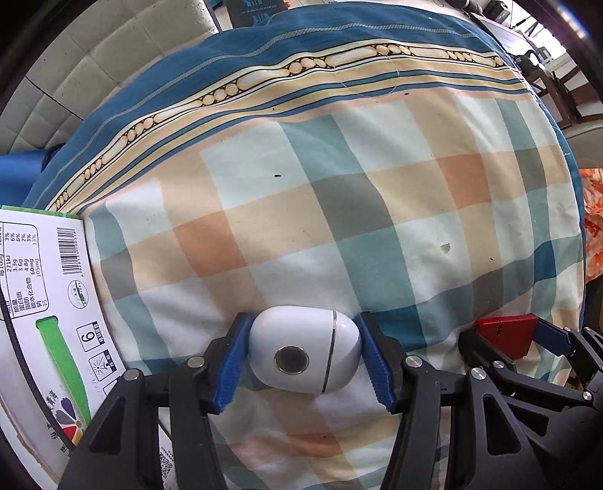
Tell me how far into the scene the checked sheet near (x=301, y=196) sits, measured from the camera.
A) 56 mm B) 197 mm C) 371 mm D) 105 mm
D)
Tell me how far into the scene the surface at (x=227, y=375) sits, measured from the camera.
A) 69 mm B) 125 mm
A)
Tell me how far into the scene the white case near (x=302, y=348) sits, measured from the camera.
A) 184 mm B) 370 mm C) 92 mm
C)
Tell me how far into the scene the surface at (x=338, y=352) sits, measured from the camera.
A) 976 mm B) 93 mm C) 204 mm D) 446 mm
B)
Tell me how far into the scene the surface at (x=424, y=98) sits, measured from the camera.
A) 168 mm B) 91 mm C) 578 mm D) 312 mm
B)
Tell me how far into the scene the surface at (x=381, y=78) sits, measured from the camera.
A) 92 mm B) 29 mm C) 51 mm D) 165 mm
A)
